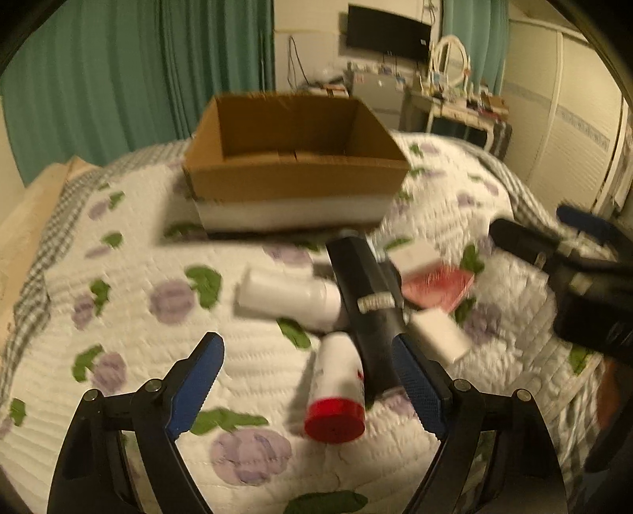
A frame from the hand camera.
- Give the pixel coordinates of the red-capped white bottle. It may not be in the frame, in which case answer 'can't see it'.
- (336, 391)
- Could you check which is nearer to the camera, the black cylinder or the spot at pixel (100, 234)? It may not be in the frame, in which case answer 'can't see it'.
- The black cylinder
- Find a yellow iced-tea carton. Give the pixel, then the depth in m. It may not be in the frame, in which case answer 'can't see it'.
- can't see it
